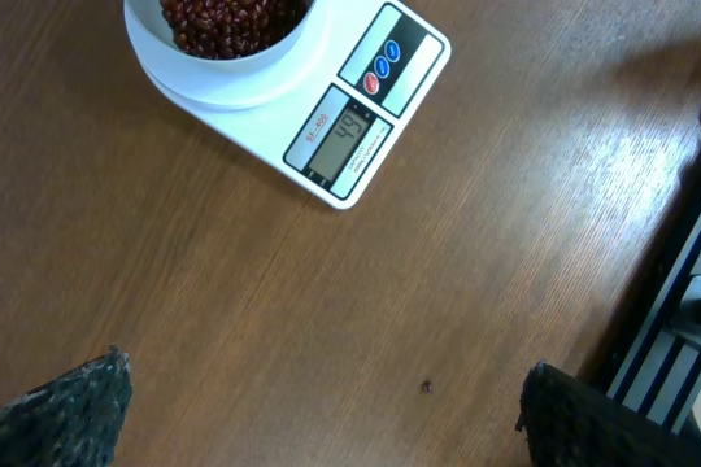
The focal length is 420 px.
the scale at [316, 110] left-right offset from the jaws	Left 1.2 centimetres
the display fingertip range	24.2 centimetres
wrist cam up-down from the gripper's centerline to the scale	Up 1.8 centimetres
the scale distance along gripper axis	24.2 centimetres
